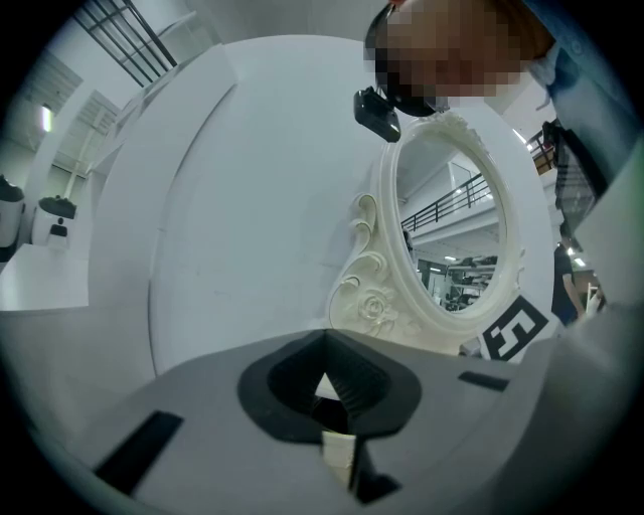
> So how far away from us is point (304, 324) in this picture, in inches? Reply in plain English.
Along the camera's viewing axis, point (304, 324) is 13.5 in out.
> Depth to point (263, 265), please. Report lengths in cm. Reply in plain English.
Point (263, 265) lies at roughly 36.5 cm from the camera.
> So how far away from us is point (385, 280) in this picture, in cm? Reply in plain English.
From the viewpoint of this photo, point (385, 280) is 29.3 cm away.
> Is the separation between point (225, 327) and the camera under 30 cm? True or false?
false
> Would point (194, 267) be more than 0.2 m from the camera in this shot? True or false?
true
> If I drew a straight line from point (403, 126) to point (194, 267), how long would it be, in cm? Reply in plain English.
Between point (403, 126) and point (194, 267), the distance is 73.6 cm.
